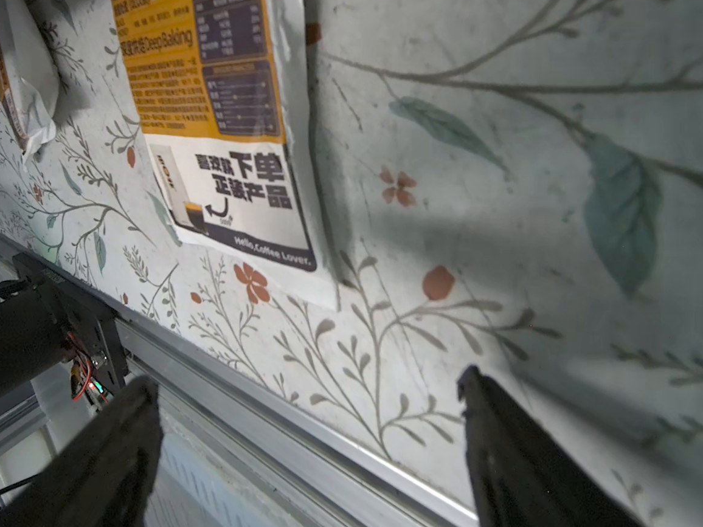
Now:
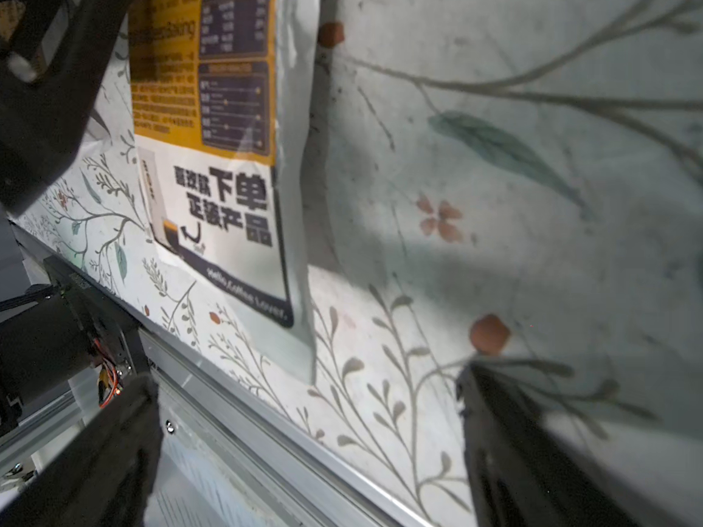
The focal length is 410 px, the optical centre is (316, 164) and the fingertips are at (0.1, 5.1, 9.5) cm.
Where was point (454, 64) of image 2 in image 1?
[409, 59]
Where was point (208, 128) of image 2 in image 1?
[222, 120]
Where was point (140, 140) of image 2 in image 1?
[153, 137]
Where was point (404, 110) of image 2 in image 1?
[370, 98]
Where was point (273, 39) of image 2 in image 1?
[269, 40]
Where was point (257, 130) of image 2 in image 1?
[267, 117]
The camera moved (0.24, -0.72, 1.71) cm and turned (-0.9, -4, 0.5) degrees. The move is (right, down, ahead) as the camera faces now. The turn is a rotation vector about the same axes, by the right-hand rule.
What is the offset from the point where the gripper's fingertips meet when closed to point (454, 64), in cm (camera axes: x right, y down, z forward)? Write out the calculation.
Match in image 1: (409, 59)
Lens distortion: small
With the camera's turn undone = (409, 59) rotated by (0.9, 4, -0.5) degrees = (439, 49)
Disparity in x = 439 - 454 = -15 px
Pixels from centre = 439 - 316 = 123 px
Depth = (focal length × move right - pixels from centre × move ahead) / disparity = (410 × 0.24 - 123 × 1.71) / (-15) = (98.4 - 210.33) / (-15) = -111.93 / (-15) = 7.5 cm
Right of the camera = (x - centre x) × depth / focal length = (454 - 316) × 7.5 / 410 = 2.5 cm
Down from the camera = (y - centre y) × depth / focal length = (64 - 164) × 7.5 / 410 = -1.8 cm
From the fingertips = (right, down, depth) - fingertips = (2.5, -1.8, 7.5) - (0.1, 5.1, 9.5) = (2.4, -6.9, -2.0) cm
Would closing now pinch that exact spot? no
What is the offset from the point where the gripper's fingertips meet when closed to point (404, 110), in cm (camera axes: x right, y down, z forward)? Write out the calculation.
Match in image 1: (370, 98)
Lens distortion: small, but non-square pixels can throw off triangulation
Depth by eye ≈ 8.8 cm
Right of the camera = (x - centre x) × depth / focal length = (404 - 316) × 8.8 / 410 = 1.9 cm
Down from the camera = (y - centre y) × depth / focal length = (110 - 164) × 8.8 / 410 = -1.2 cm
From the fingertips = (right, down, depth) - fingertips = (1.9, -1.2, 8.8) - (0.1, 5.1, 9.5) = (1.8, -6.3, -0.7) cm
Would closing now pinch that exact spot? no
